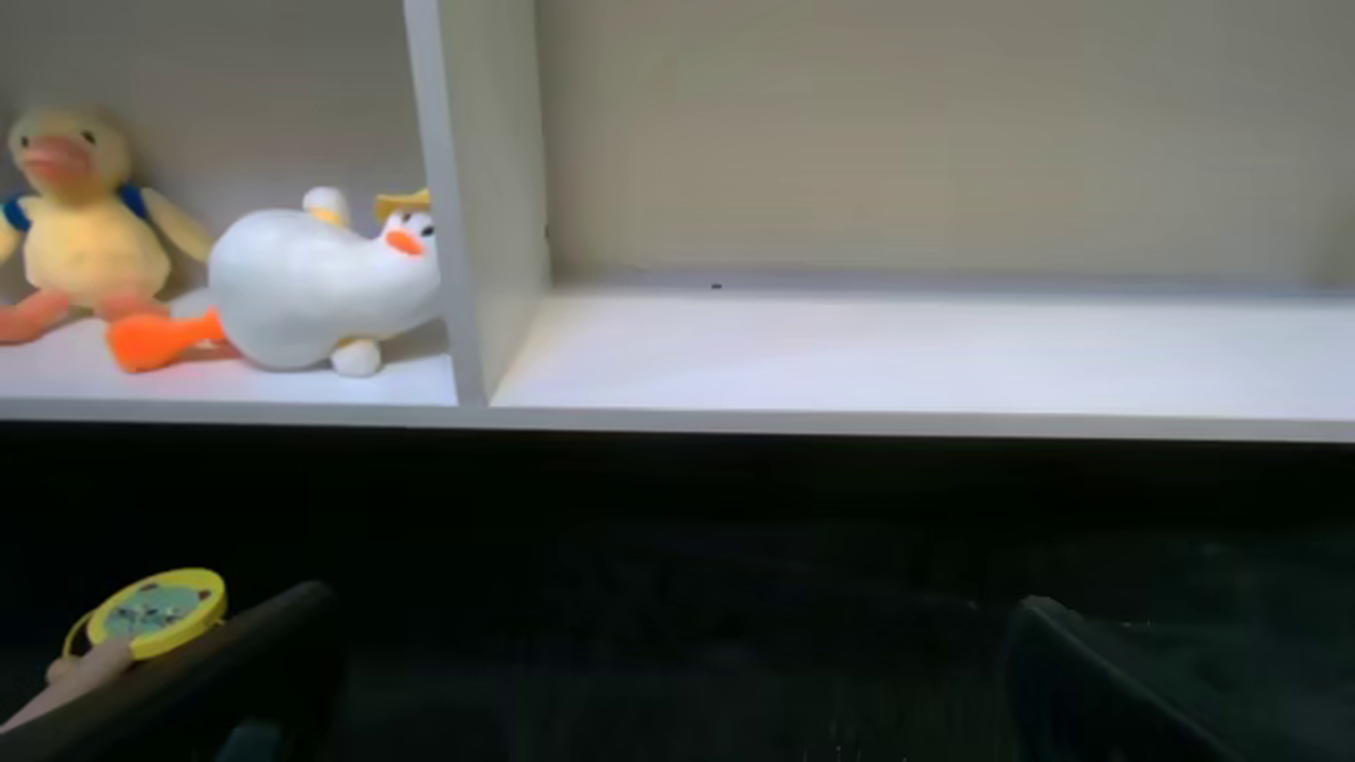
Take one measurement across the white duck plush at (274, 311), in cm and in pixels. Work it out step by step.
Actual size ≈ 7.2 cm
Endpoints: (273, 367), (276, 211)
Size in pixels = √((276 − 273)² + (367 − 211)²) = 156 px
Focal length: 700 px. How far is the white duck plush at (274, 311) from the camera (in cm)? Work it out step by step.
Depth = focal length × actual size / size in pixels = 700 × 7.2 / 156 = 32.3 cm
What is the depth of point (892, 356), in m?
0.364
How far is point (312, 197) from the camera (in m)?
0.325
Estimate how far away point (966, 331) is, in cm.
39.6
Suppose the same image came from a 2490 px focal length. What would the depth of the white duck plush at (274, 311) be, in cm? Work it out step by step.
Depth = focal length × actual size / size in pixels = 2490 × 7.2 / 156 = 114.9 cm
